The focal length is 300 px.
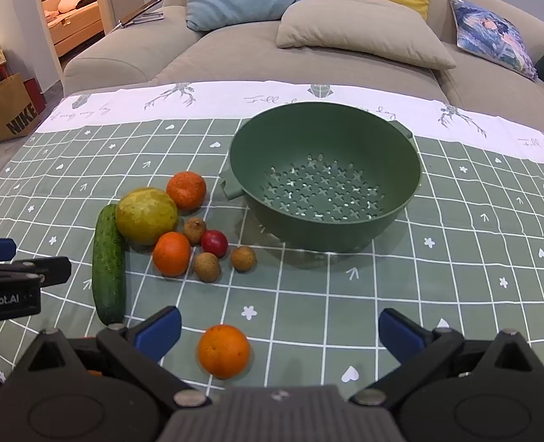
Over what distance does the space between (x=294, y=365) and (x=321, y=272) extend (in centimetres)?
9.8

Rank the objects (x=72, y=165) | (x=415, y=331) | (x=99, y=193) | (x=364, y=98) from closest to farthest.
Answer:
(x=415, y=331) < (x=99, y=193) < (x=72, y=165) < (x=364, y=98)

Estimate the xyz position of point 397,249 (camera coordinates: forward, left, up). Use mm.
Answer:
(312, -136, -29)

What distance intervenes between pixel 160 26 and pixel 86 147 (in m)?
0.603

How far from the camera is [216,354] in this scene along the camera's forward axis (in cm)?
21.9

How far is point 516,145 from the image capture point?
0.453 metres

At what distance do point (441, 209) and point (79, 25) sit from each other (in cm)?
380.3

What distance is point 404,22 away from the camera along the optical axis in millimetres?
646

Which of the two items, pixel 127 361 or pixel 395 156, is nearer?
pixel 127 361

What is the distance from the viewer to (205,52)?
0.734 m

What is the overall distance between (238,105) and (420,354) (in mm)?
517

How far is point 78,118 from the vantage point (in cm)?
55.4

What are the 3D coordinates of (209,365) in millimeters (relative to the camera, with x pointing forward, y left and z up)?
(220, 51, -113)

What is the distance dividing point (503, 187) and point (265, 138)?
0.369 m

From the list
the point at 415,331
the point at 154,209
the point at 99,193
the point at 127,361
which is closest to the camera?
the point at 127,361

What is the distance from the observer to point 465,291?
0.275 meters

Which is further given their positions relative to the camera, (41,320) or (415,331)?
(41,320)

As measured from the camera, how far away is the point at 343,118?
0.364 metres

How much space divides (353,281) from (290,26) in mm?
666

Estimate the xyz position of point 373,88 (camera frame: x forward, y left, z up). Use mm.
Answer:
(566, -207, 276)

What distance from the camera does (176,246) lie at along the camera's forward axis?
0.281m

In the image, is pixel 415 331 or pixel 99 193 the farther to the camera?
pixel 99 193

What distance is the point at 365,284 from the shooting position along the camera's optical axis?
0.287m
